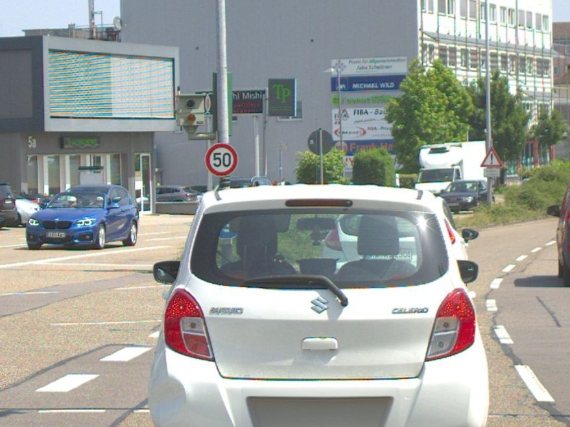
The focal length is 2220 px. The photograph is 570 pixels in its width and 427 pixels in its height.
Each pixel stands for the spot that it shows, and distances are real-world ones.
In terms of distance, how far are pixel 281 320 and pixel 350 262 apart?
0.42 meters

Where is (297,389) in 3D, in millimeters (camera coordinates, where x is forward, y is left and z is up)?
(10032, -56, -790)

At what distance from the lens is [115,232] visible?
51090 mm

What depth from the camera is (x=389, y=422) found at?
10088mm

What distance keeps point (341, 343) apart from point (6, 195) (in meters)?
63.9

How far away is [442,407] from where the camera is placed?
1000cm

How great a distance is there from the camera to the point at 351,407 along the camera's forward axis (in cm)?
999

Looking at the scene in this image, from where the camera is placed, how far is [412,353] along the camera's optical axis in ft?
33.0

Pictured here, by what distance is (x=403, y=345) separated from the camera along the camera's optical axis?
10007 mm

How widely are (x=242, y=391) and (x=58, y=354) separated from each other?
1023cm

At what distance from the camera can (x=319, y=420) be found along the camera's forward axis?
10.0m

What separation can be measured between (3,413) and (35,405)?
1.67 feet

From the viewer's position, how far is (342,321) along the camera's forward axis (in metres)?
10.0

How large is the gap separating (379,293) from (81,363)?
8.94 m

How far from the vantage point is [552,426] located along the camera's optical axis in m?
14.5

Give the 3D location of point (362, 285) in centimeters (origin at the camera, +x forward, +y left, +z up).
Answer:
(1050, -37, -34)

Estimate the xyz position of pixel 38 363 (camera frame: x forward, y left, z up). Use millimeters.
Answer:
(19107, 2127, -1286)

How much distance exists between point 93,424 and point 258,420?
4.49 metres
